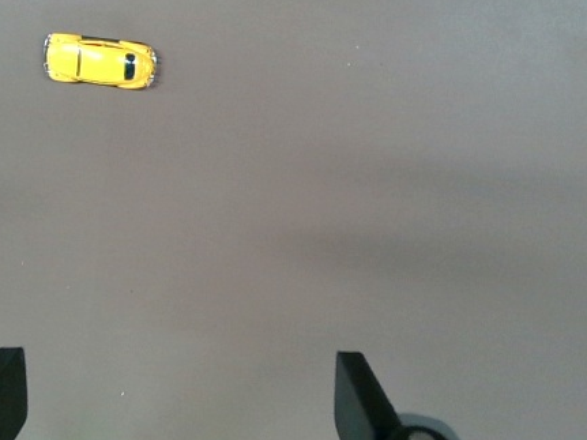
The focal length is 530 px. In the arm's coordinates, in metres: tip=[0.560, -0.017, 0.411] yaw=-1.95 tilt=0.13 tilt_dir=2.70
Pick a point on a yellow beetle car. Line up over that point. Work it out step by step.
Yellow beetle car: at (75, 59)
Spot straight below the gripper: (208, 133)
Error right in the image ~ -0.128 m
Error up in the image ~ 0.080 m
Image right, in the arm's axes = (cos(yaw), sin(yaw)) = (cos(-1.95), sin(-1.95)) = (-0.370, -0.929)
Image up, in the arm's axes = (-sin(yaw), cos(yaw)) = (0.929, -0.370)
Move = error right * image right + error up * image up = -0.128 * (-0.370, -0.929) + 0.080 * (0.929, -0.370) = (0.122, 0.089) m
Goal = tip + move = (0.560, -0.017) + (0.122, 0.089) = (0.682, 0.072) m
Distance to move = sqrt(0.122**2 + 0.089**2) = 0.151 m
Lined up already (within 0.02 m)? 0.151 >= 0.02, so no
